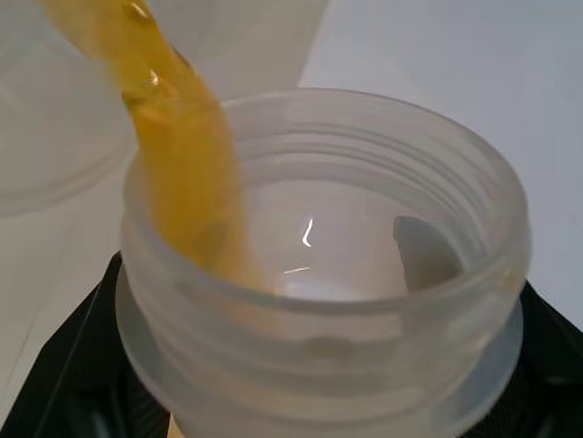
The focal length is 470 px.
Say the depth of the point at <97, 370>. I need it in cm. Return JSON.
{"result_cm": 6.2}
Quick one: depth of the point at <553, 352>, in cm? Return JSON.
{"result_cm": 6.9}
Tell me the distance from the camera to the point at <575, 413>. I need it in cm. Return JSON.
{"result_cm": 6.5}
